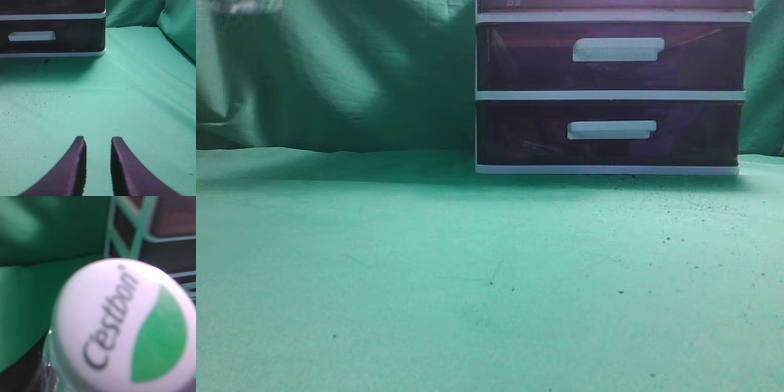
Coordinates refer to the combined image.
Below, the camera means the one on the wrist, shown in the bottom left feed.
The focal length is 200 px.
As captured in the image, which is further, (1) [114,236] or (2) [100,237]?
(2) [100,237]

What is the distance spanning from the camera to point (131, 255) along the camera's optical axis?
16.12 inches

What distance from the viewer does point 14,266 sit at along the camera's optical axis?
582 millimetres

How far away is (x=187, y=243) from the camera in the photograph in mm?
395

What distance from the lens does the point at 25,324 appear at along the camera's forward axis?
45.3 cm

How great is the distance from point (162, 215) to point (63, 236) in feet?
1.002

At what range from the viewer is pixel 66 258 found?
616 millimetres

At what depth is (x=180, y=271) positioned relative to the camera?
0.449 metres

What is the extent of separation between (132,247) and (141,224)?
5.7 centimetres

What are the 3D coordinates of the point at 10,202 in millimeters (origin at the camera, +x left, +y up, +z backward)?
(201, 210, -450)

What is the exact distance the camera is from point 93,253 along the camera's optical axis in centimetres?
63.4

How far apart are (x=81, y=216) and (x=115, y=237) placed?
4.65 inches

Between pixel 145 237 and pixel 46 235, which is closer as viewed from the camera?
pixel 145 237

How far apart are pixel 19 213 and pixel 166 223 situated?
341 mm

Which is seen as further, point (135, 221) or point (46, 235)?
point (46, 235)

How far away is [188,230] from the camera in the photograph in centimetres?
37.0

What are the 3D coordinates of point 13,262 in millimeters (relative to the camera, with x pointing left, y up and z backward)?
(244, 91, -569)
